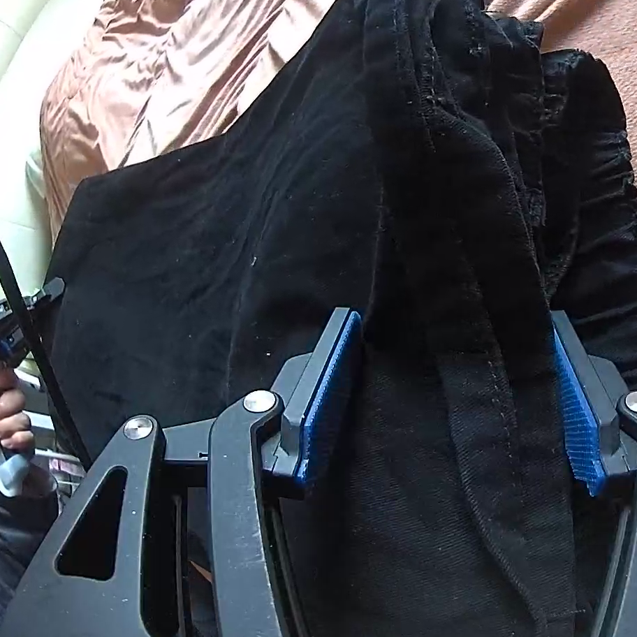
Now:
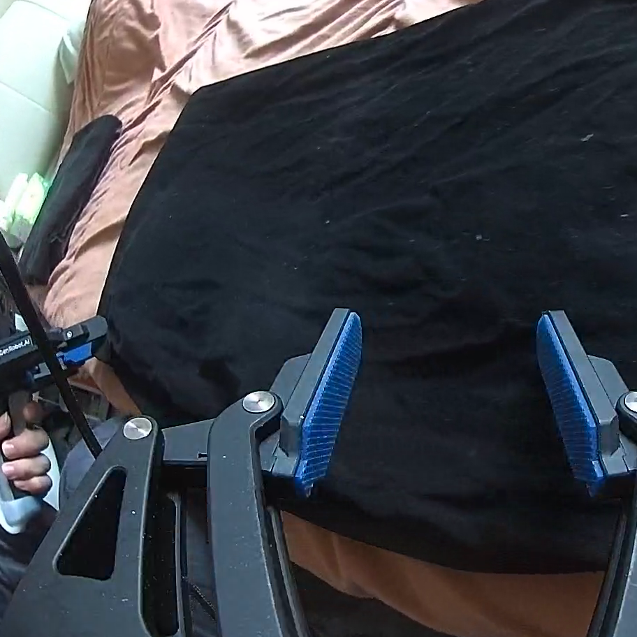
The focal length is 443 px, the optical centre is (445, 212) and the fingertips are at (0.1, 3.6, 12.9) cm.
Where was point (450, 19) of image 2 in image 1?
[262, 102]
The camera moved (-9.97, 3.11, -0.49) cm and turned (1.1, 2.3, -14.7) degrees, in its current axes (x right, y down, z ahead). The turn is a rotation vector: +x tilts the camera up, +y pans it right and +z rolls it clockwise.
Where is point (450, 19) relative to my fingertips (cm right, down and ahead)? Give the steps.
Match in image 1: (262, 102)
Lens distortion: too large to triangulate
Depth ≈ 23.1 cm
Right of the camera ≈ 0.3 cm
Down from the camera ≈ -10.8 cm
Offset = (right, down, depth) - fingertips = (0.3, -10.8, 23.1) - (0.1, 3.6, 12.9) = (0.2, -14.4, 10.2) cm
Would closing now pinch that exact spot? no
